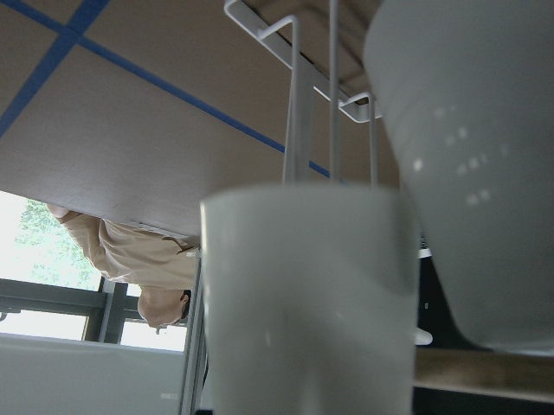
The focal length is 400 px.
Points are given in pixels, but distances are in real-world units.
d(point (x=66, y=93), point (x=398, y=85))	11.0 in
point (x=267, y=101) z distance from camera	11.4 in
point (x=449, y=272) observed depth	3.6 in
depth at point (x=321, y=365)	3.9 in
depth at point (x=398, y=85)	3.9 in
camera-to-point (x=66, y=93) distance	11.7 in
